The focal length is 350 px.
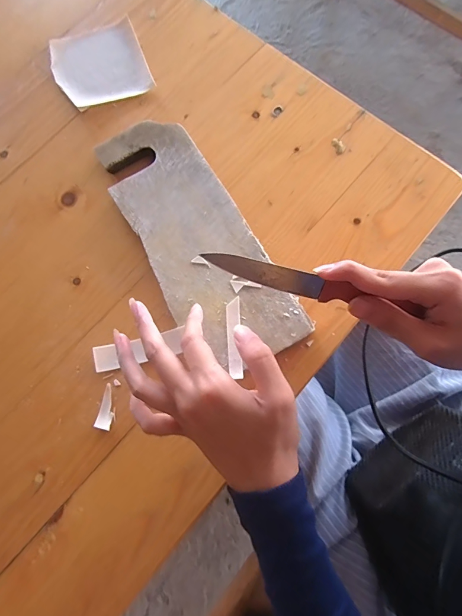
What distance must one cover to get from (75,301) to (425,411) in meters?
0.377

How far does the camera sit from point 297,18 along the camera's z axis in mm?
1272

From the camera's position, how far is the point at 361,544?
13.39 inches

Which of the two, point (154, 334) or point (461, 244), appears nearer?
point (154, 334)

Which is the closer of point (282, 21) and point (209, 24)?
point (209, 24)

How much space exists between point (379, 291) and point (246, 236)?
0.448 feet

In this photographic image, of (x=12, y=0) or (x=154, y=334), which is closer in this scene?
(x=154, y=334)

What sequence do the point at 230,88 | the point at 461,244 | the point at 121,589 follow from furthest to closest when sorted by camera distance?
1. the point at 461,244
2. the point at 230,88
3. the point at 121,589

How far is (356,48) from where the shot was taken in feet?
4.002

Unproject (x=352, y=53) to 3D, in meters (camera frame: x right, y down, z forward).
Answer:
(0.424, -0.887, 1.212)

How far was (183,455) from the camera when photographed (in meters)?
0.290

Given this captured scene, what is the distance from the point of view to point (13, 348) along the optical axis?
315 millimetres

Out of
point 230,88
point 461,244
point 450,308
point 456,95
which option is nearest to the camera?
point 450,308

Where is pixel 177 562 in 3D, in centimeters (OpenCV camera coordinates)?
(-14.0, 67.2, 91.7)

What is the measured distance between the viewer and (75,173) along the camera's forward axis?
0.353m

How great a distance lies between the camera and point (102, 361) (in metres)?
0.309

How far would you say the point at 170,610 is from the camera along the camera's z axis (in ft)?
2.880

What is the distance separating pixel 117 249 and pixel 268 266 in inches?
6.65

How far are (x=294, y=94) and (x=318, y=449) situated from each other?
379 mm

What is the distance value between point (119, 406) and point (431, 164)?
0.382 meters

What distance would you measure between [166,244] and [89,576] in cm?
27.9

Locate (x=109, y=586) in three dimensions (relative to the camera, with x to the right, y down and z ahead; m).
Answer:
(-0.095, 0.217, 0.271)

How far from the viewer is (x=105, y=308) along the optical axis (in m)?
0.326
